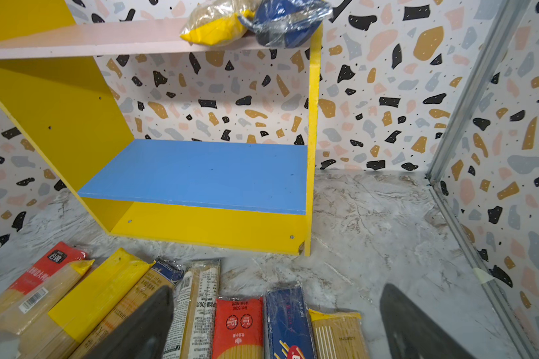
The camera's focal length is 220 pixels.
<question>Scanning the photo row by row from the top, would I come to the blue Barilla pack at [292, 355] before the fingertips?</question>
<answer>no</answer>
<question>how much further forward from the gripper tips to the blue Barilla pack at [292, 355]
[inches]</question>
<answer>4.6</answer>
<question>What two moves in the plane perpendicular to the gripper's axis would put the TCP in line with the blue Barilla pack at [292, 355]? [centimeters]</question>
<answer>right by 2.4; down by 29.4</answer>
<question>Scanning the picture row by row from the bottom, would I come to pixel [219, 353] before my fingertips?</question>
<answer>yes</answer>
